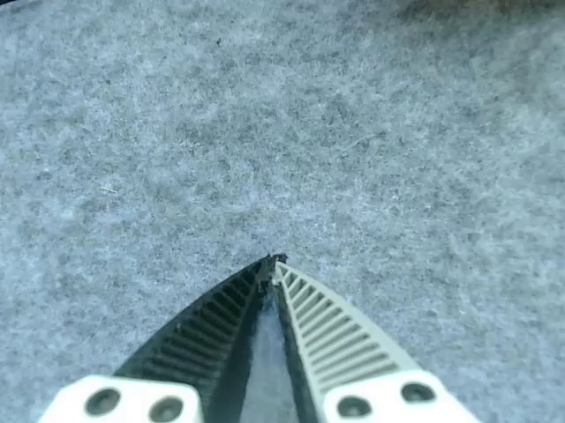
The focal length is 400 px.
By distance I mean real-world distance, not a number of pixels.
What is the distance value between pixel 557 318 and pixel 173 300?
0.400 feet

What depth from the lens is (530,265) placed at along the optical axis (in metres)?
0.123

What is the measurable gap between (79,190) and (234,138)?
0.059 meters

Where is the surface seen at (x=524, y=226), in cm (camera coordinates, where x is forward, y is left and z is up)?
(12.4, -7.5, -0.5)

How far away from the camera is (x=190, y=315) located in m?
0.100

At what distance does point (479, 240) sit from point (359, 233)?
1.45 inches

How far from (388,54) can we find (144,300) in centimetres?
11.7

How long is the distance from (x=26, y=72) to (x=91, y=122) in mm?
33

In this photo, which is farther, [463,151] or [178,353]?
[463,151]

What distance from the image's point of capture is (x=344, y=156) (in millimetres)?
131

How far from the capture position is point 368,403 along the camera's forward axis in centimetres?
7.1

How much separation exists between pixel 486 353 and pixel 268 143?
0.314ft

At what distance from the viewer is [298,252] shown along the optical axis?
13.2 cm

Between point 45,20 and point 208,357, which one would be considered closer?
point 208,357

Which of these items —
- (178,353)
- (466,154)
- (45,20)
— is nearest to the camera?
(178,353)

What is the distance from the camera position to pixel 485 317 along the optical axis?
12.4 cm

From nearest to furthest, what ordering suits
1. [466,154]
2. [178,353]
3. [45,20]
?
[178,353]
[466,154]
[45,20]

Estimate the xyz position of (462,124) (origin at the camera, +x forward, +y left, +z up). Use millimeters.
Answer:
(127, -57, 28)

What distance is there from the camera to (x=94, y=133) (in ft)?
0.468

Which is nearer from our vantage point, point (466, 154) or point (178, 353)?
point (178, 353)

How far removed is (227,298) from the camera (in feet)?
0.356

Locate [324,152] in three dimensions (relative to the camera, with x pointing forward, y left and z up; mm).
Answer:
(132, -14, 19)

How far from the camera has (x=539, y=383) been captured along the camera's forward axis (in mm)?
121
